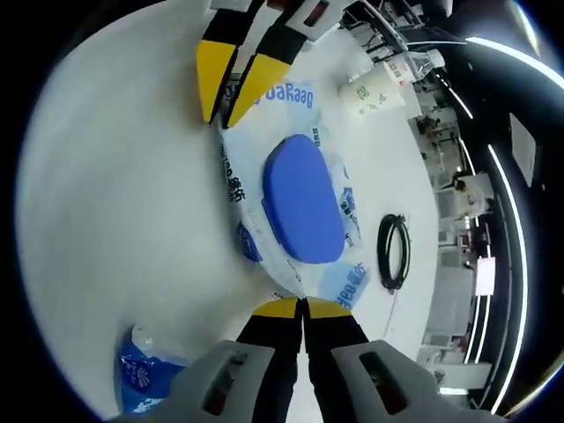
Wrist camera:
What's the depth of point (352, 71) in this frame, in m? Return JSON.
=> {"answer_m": 0.296}
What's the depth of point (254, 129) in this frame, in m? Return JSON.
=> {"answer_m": 0.123}
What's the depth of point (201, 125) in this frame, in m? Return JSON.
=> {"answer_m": 0.105}
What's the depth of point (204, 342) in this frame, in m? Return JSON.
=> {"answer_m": 0.089}
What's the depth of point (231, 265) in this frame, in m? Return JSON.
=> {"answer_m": 0.112}
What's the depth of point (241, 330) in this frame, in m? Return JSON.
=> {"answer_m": 0.108}
